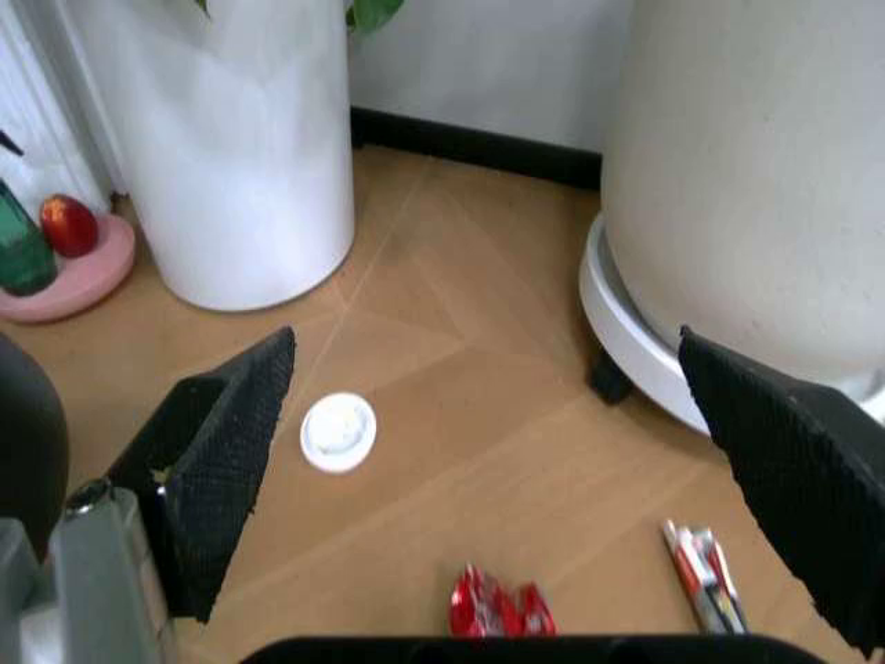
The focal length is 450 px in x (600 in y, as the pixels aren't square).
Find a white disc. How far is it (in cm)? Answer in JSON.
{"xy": [339, 432], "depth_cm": 55.6}
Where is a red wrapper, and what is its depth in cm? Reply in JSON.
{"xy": [499, 609], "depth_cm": 40.3}
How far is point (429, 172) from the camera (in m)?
0.978
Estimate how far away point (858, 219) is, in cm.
35.5
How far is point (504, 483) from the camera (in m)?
0.534
